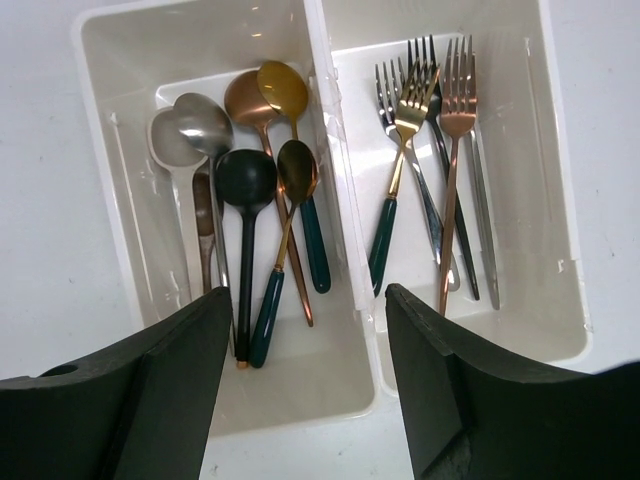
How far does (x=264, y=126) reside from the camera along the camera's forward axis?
300 millimetres

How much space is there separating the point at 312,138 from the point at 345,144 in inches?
3.34

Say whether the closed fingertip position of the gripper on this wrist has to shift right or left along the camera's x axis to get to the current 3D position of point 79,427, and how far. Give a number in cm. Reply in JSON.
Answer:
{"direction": "left", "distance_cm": 3.1}

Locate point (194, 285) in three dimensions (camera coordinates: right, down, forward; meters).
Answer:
(-0.102, 0.034, 0.316)

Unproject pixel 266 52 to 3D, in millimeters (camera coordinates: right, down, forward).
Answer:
(-41, -142, 292)

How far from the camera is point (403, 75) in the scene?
0.31 meters

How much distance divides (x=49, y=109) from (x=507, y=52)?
351 mm

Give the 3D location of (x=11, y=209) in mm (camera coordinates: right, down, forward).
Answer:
(-251, -27, 316)

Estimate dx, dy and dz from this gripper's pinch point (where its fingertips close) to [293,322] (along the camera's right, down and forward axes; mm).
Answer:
(-18, 47, 179)

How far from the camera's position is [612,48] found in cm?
33.3

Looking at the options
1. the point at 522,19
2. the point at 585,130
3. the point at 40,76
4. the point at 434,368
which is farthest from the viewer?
the point at 585,130

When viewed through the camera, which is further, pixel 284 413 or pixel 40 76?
pixel 40 76

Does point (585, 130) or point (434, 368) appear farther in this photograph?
point (585, 130)

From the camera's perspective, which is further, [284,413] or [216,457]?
[216,457]

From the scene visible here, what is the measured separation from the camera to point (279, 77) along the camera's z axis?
0.30m

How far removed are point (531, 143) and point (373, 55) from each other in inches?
5.58

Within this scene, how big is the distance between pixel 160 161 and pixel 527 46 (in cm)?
26.2

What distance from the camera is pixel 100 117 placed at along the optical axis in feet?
0.75

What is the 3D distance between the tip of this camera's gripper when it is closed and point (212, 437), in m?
0.15

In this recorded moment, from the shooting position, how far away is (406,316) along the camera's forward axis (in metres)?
0.11

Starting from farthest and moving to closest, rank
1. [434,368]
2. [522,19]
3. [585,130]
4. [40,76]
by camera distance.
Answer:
[585,130]
[40,76]
[522,19]
[434,368]

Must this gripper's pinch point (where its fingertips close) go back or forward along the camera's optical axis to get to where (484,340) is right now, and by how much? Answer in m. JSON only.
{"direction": "back", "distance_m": 0.060}

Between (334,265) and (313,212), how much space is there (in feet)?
0.15

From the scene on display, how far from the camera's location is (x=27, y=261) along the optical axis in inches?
12.56

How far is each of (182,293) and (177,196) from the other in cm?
7.8

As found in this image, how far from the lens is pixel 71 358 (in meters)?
0.33

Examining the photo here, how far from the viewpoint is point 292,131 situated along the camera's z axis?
0.31 meters
